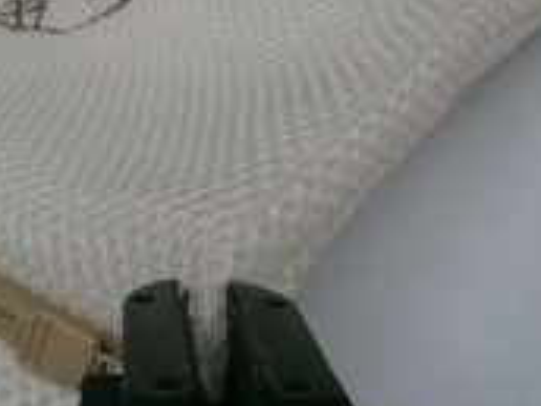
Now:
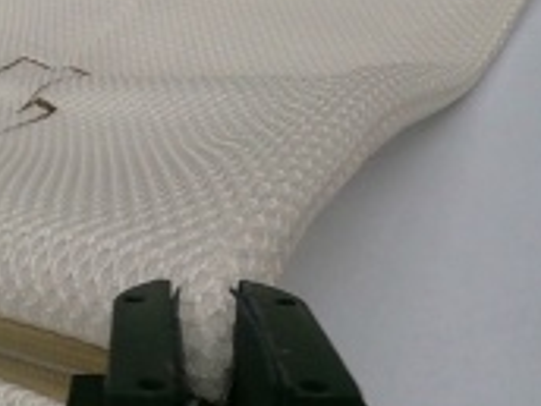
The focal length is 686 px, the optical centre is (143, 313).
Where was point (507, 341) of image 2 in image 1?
out of view
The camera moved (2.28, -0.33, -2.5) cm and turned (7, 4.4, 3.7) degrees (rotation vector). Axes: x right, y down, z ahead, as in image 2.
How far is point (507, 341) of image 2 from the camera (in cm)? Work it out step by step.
In image 1: out of view, so can't triangulate
Depth by eye ~ 17.8 cm
